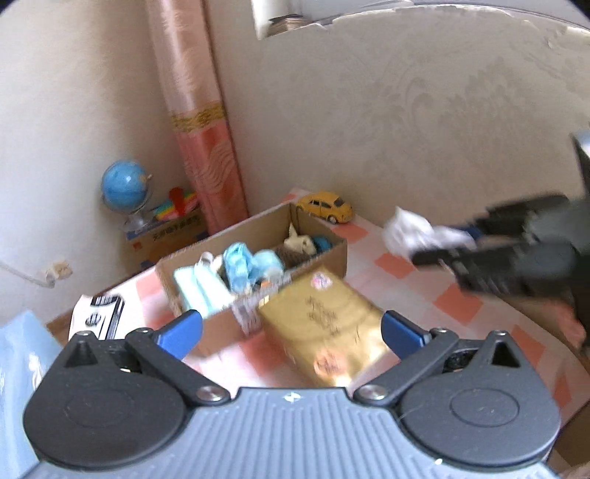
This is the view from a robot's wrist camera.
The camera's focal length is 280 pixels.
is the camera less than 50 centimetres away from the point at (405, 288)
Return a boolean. true
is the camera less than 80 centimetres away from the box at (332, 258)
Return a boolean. true
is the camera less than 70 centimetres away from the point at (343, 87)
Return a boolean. true
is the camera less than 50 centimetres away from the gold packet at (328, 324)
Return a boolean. true
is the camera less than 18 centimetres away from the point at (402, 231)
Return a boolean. false
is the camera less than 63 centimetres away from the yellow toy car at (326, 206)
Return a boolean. true
